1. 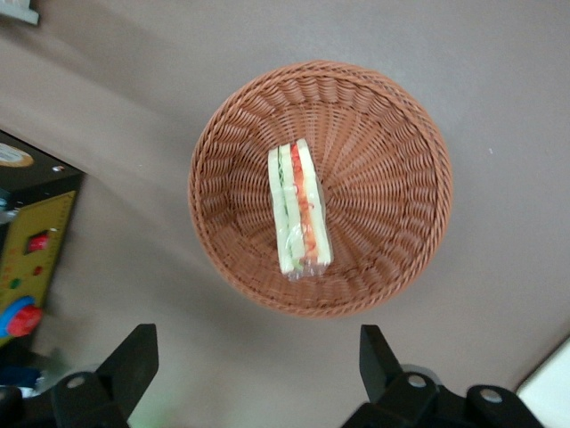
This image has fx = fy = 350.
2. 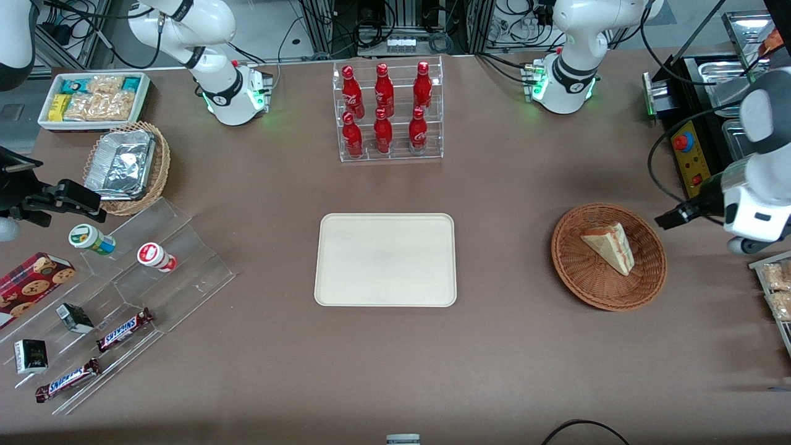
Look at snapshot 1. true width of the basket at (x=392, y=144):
11.4 inches
